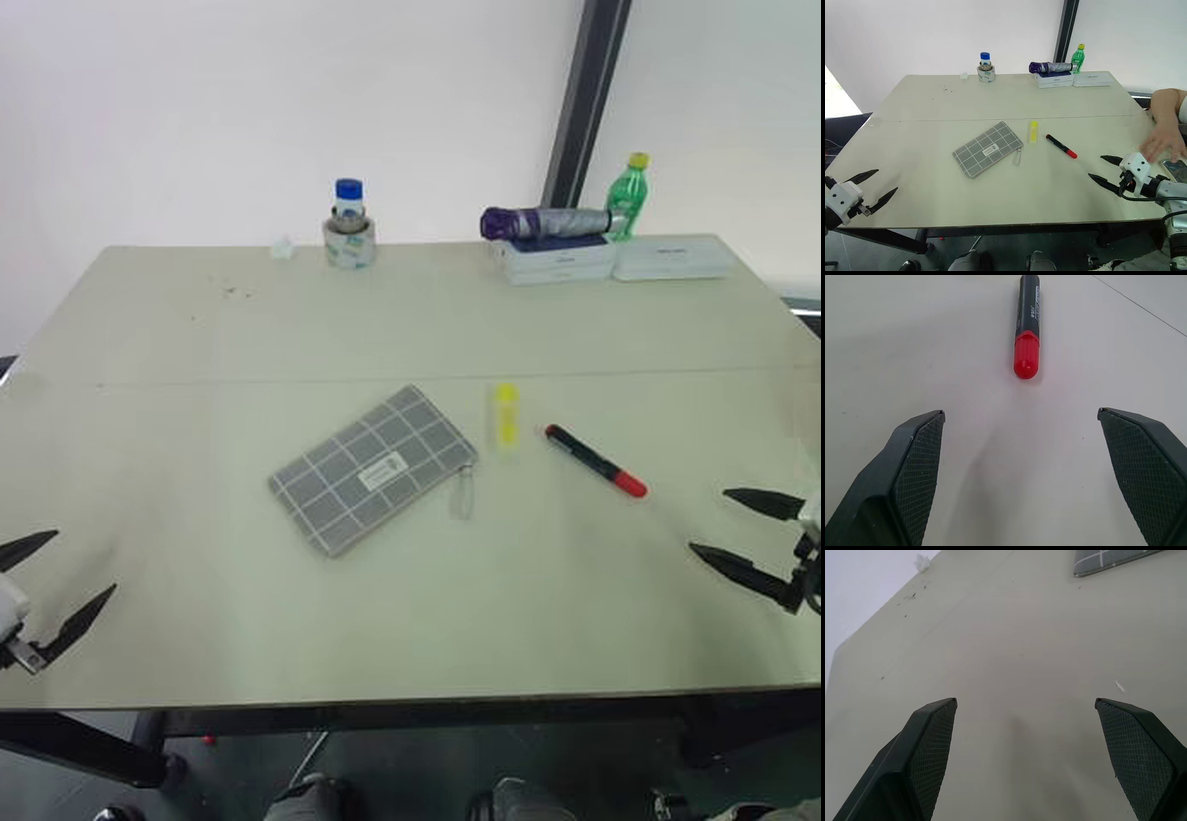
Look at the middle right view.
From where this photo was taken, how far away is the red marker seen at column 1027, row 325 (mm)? 182 millimeters
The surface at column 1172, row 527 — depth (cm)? 6.3 centimeters
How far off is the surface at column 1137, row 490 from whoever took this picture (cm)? 7.6 centimeters
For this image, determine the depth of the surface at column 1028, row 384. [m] 0.170 meters
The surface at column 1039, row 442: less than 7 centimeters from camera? no
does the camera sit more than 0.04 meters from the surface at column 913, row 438 yes
